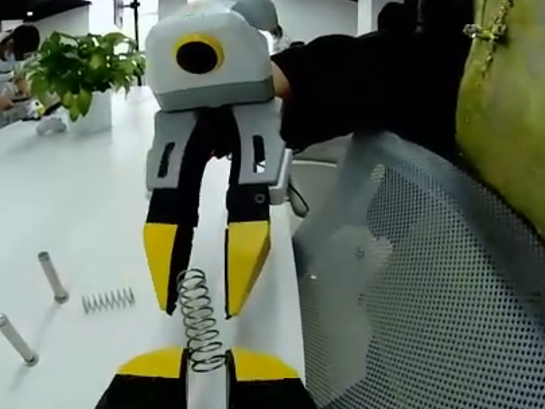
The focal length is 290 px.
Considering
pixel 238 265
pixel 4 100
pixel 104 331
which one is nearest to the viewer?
pixel 238 265

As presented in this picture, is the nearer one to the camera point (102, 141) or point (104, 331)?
point (104, 331)

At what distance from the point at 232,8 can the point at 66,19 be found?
20.418 feet

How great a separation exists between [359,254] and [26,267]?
0.37 metres

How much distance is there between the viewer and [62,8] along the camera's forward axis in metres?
3.40

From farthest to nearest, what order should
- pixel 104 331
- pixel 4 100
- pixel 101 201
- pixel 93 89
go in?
pixel 4 100, pixel 93 89, pixel 101 201, pixel 104 331

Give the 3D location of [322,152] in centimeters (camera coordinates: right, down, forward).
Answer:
(25.6, -25.9, 140.7)

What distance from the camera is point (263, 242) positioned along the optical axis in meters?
0.14

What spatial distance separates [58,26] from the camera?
11.643 ft

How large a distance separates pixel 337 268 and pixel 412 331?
11.1 centimetres

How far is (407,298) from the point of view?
0.650ft

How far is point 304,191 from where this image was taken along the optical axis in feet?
3.84

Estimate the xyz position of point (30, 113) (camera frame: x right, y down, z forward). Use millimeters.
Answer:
(-1075, -447, 899)

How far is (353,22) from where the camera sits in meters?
4.06

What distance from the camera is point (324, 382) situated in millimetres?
212

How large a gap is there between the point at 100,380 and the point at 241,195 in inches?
6.97

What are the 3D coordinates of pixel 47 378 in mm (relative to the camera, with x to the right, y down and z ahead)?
(-168, 139, 138)

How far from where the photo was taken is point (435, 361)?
0.15 m

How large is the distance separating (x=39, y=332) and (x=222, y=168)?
411 mm

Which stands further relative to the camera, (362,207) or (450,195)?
(362,207)

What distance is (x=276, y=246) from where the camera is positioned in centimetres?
33.9

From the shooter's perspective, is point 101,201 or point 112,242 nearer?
point 112,242

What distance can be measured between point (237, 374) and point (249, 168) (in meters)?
0.11
